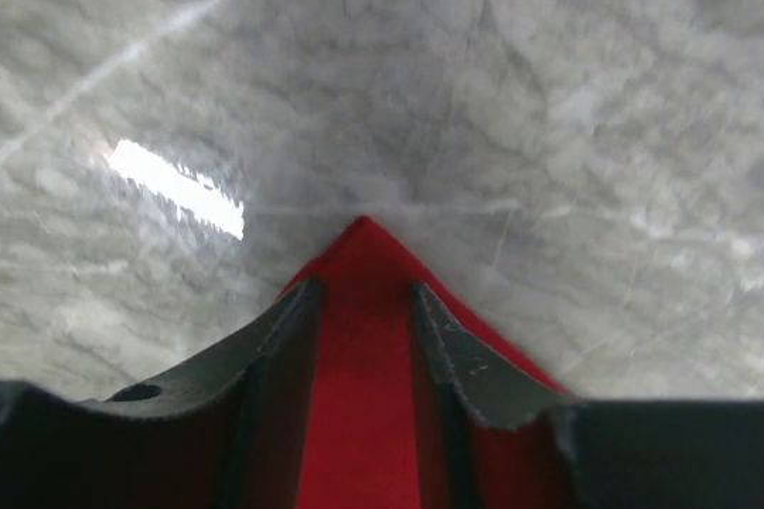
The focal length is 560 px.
From the fingertips, the distance to the red cloth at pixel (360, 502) comes to 80 mm.
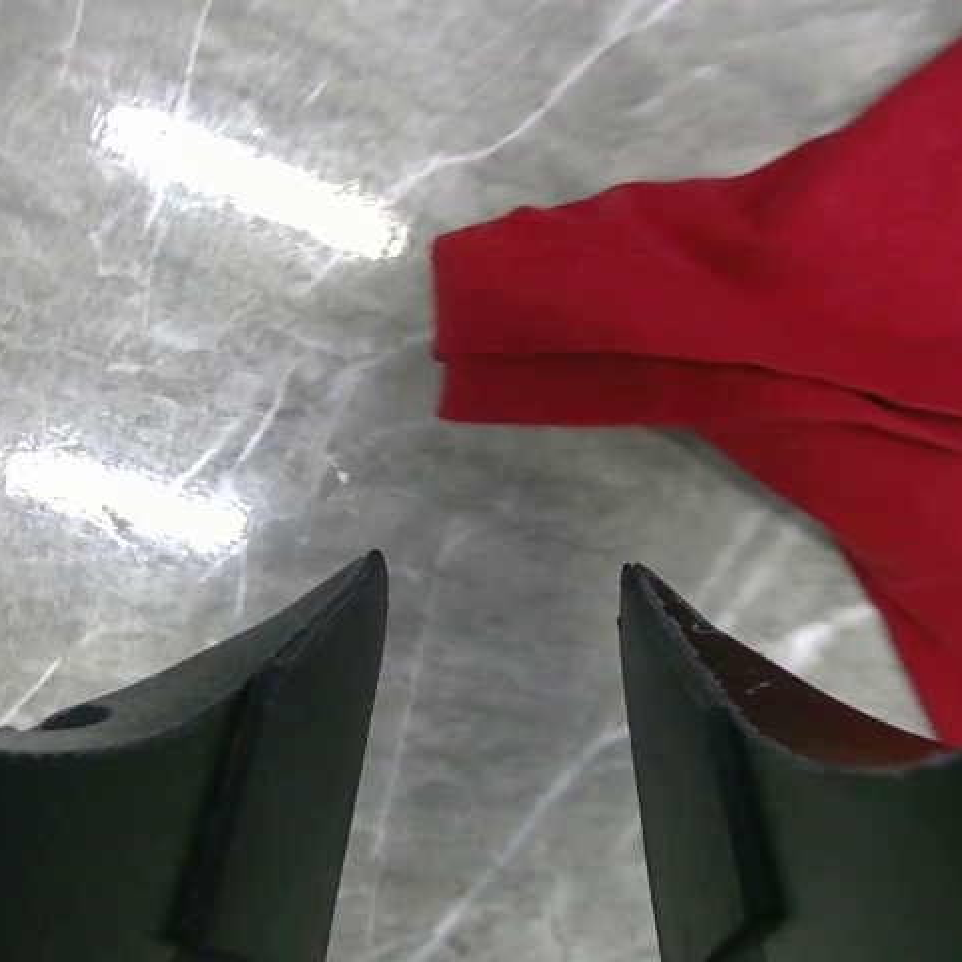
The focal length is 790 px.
From the fingertips, the distance to the red cloth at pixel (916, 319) comes to 133 mm.
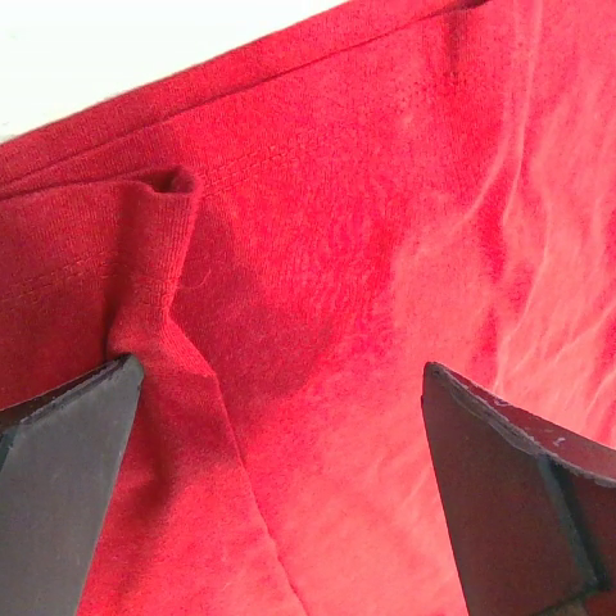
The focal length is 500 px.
From the fingertips, the distance to the red cloth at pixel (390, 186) comes to 77 mm.
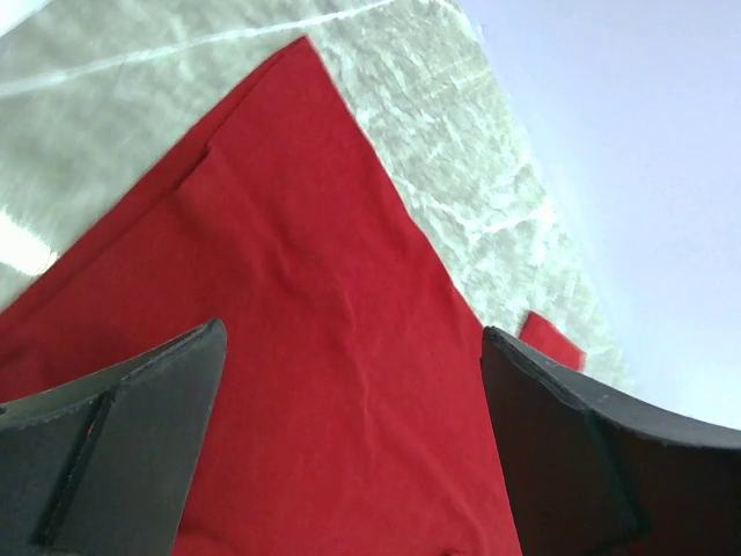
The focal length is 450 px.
From the fingertips, the distance to the red cloth at pixel (351, 445) comes to 206 mm.
